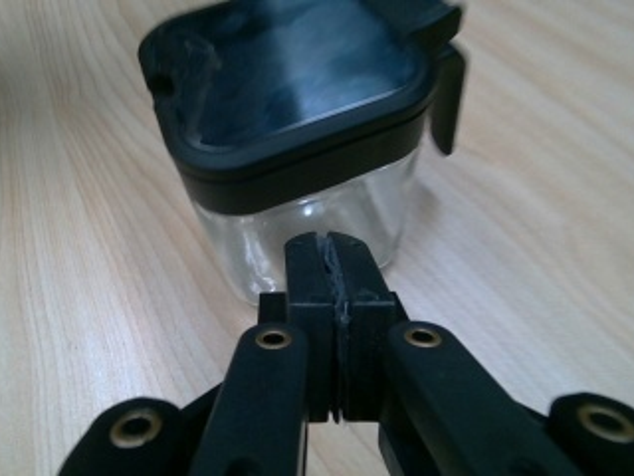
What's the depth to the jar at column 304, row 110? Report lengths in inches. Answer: 4.2
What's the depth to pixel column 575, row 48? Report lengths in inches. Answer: 10.1
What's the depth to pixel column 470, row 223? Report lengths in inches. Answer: 7.6
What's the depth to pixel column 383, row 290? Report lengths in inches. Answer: 3.2
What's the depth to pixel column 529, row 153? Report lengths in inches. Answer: 8.4
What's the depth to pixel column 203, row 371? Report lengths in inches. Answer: 6.3
